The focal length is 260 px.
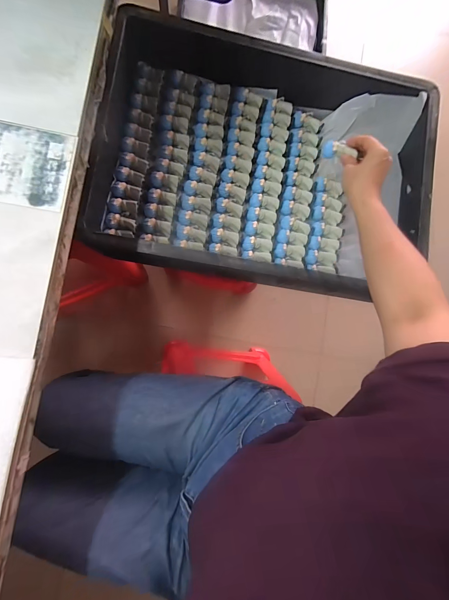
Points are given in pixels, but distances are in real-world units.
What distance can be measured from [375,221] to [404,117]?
336 millimetres

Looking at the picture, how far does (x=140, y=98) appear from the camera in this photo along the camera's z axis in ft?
1.634

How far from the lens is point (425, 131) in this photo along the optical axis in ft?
1.636

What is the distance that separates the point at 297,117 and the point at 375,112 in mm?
174

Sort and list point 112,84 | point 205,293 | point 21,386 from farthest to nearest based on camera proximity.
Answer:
1. point 205,293
2. point 112,84
3. point 21,386

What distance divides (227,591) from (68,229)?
0.388 meters

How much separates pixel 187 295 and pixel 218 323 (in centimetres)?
16.3

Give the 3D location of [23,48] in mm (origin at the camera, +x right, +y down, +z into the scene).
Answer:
(-204, -254, 266)

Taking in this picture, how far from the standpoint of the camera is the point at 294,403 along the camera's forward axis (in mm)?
436

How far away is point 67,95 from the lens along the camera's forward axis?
0.266 meters

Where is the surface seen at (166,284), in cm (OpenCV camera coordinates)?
(-23.1, -5.9, 103.4)

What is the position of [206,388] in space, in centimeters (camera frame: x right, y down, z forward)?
(-3.2, 14.8, 43.9)

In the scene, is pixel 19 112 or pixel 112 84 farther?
pixel 112 84

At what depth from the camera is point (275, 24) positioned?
3.590 feet

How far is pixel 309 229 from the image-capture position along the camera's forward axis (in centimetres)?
51.2

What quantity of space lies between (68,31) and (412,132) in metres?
0.591

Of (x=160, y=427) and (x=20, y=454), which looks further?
(x=160, y=427)

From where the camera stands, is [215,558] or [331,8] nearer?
[215,558]

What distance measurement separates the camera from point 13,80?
0.859ft

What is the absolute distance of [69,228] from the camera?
270 mm

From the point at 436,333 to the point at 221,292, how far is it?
0.771 meters

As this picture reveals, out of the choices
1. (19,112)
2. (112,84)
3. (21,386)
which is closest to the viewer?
(21,386)

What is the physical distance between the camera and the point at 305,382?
1144 mm
